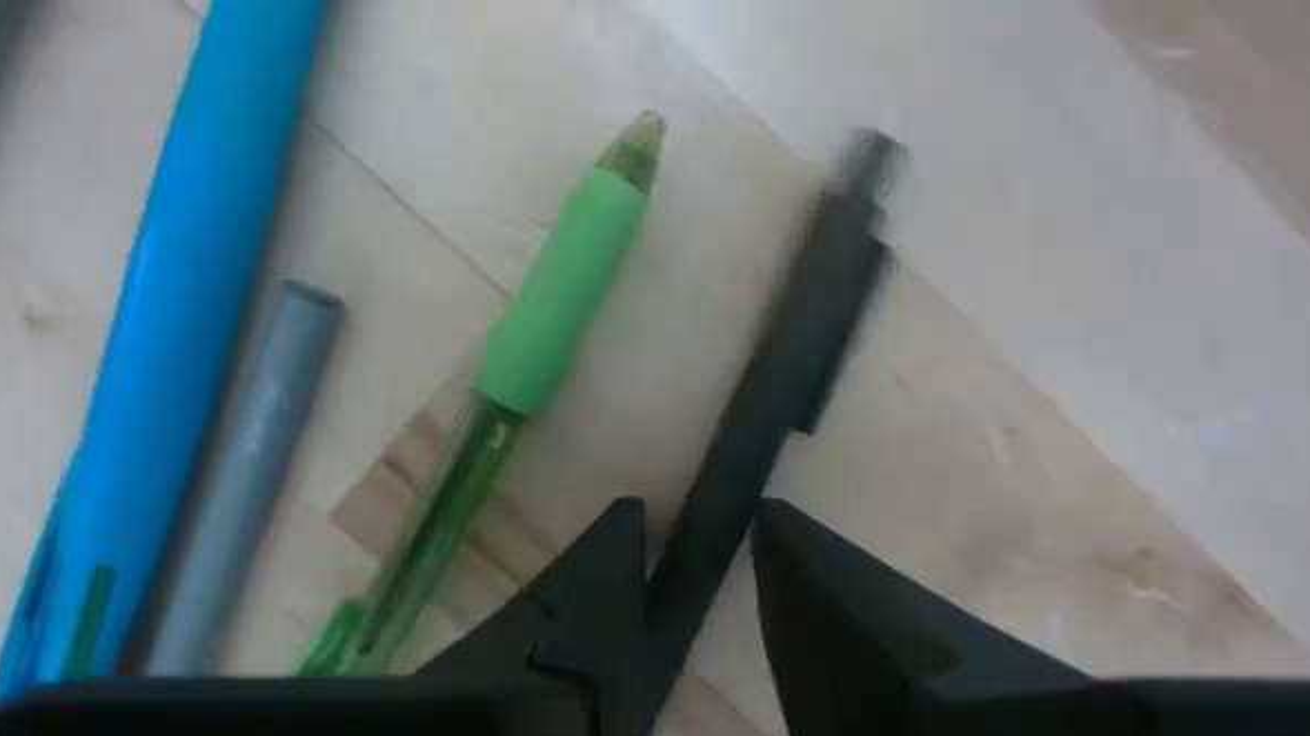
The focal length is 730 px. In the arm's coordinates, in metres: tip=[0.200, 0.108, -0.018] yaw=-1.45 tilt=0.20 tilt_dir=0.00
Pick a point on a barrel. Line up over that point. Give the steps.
Barrel: at (701, 534)
Going straight down, the gripper lands at: (704, 528)
Gap right in the image ≈ 0.000 m
Gap up in the image ≈ 0.000 m
Image right, in the arm's axes = (cos(yaw), sin(yaw)) = (cos(-1.45), sin(-1.45)) = (0.121, -0.993)
Image up, in the arm's axes = (-sin(yaw), cos(yaw)) = (0.993, 0.121)
Move = gap right * image right + gap up * image up = 0.000 * (0.121, -0.993) + 0.000 * (0.993, 0.121) = (0.000, 0.000) m
New position = tip + move = (0.200, 0.108) + (0.000, 0.000) = (0.200, 0.108) m
Distance to move = sqrt(0.000^2 + 0.000^2) = 0.000 m
Already lined up (within 0.02 m)? 0.000 < 0.02, so yes
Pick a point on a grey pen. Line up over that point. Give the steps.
Grey pen: at (254, 465)
Going straight down, the gripper lands at: (704, 528)
Gap right in the image ≈ -0.065 m
Gap up in the image ≈ 0.010 m
Image right, in the arm's axes = (cos(yaw), sin(yaw)) = (cos(-1.45), sin(-1.45)) = (0.121, -0.993)
Image up, in the arm's axes = (-sin(yaw), cos(yaw)) = (0.993, 0.121)
Move = gap right * image right + gap up * image up = -0.065 * (0.121, -0.993) + 0.010 * (0.993, 0.121) = (0.002, 0.066) m
New position = tip + move = (0.200, 0.108) + (0.002, 0.066) = (0.202, 0.174) m
Distance to move = sqrt(0.002^2 + 0.066^2) = 0.066 m
Already lined up (within 0.02 m)? 0.066 >= 0.02, so no
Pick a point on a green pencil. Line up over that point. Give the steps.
Green pencil: at (519, 354)
Going straight down, the gripper lands at: (704, 528)
Gap right in the image ≈ -0.026 m
Gap up in the image ≈ 0.026 m
Image right, in the arm's axes = (cos(yaw), sin(yaw)) = (cos(-1.45), sin(-1.45)) = (0.121, -0.993)
Image up, in the arm's axes = (-sin(yaw), cos(yaw)) = (0.993, 0.121)
Move = gap right * image right + gap up * image up = -0.026 * (0.121, -0.993) + 0.026 * (0.993, 0.121) = (0.023, 0.029) m
New position = tip + move = (0.200, 0.108) + (0.023, 0.029) = (0.223, 0.137) m
Distance to move = sqrt(0.023^2 + 0.029^2) = 0.037 m
Already lined up (within 0.02 m)? 0.037 >= 0.02, so no
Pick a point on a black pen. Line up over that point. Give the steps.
Black pen: at (797, 334)
Going straight down, the gripper lands at: (704, 528)
Gap right in the image ≈ 0.014 m
Gap up in the image ≈ 0.029 m
Image right, in the arm's axes = (cos(yaw), sin(yaw)) = (cos(-1.45), sin(-1.45)) = (0.121, -0.993)
Image up, in the arm's axes = (-sin(yaw), cos(yaw)) = (0.993, 0.121)
Move = gap right * image right + gap up * image up = 0.014 * (0.121, -0.993) + 0.029 * (0.993, 0.121) = (0.030, -0.010) m
New position = tip + move = (0.200, 0.108) + (0.030, -0.010) = (0.230, 0.098) m
Distance to move = sqrt(0.030^2 + (-0.010)^2) = 0.032 m
Already lined up (within 0.02 m)? 0.032 >= 0.02, so no
